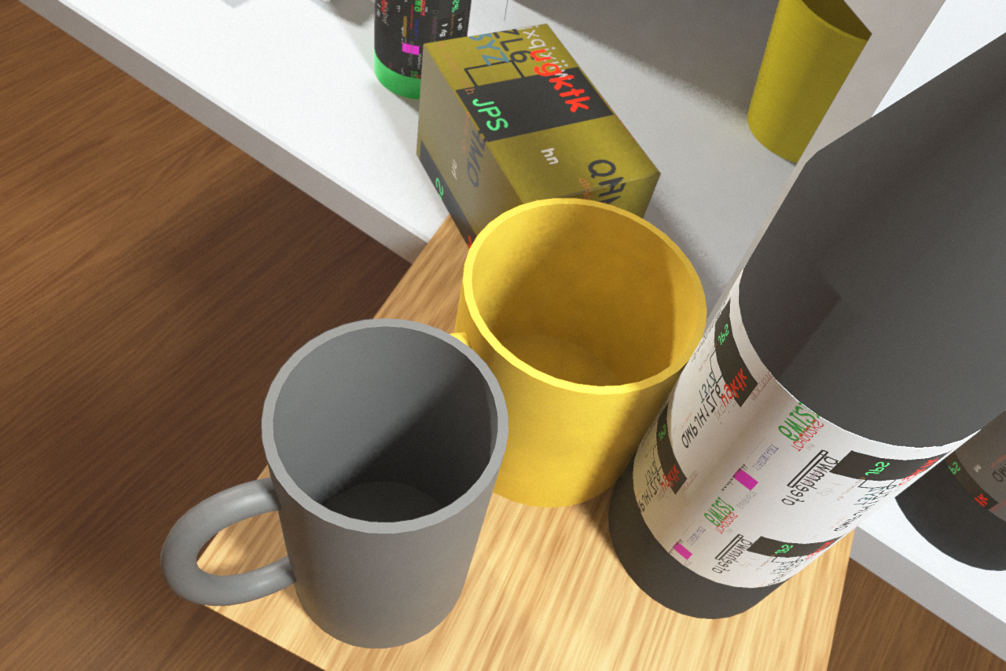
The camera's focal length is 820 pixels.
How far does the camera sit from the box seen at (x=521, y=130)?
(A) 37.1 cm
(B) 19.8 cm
A
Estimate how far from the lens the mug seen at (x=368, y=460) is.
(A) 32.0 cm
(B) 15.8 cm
A
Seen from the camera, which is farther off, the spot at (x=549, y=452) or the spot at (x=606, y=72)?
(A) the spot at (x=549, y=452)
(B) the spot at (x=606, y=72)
B
